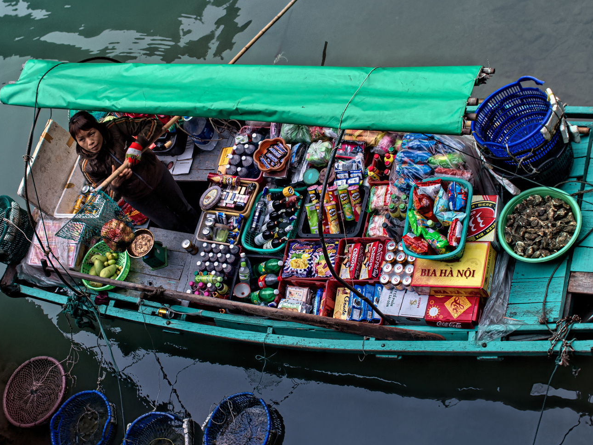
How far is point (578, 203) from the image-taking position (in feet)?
15.6

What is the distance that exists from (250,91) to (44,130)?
3957mm

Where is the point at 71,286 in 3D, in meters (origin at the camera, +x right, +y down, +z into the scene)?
(-2.78, 0.79, 6.61)

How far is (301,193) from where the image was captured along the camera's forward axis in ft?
19.8

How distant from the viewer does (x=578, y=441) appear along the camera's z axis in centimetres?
460

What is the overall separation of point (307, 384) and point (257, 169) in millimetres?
2639

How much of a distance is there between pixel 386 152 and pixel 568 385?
2.92 m

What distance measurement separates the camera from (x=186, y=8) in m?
9.24

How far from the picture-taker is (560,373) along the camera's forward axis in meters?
4.87

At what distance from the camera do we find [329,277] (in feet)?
17.5

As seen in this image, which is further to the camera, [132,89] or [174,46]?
[174,46]

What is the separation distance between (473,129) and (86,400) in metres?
5.78

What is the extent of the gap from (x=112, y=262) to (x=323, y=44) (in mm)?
4427

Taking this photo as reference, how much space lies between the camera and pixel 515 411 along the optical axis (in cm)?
490

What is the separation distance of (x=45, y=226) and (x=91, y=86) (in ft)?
8.35

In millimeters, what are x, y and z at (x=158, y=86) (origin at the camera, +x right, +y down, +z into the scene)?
(-1307, -1286, 5029)

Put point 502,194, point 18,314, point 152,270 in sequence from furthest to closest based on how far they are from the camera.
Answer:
point 18,314 → point 152,270 → point 502,194

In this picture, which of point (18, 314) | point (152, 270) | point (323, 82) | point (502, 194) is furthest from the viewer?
point (18, 314)

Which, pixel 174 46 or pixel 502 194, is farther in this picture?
pixel 174 46

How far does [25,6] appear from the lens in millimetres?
10460

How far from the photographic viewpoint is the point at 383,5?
7874mm

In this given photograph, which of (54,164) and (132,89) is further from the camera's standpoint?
(54,164)

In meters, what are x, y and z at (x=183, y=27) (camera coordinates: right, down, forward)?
(-1.93, -3.35, 9.08)
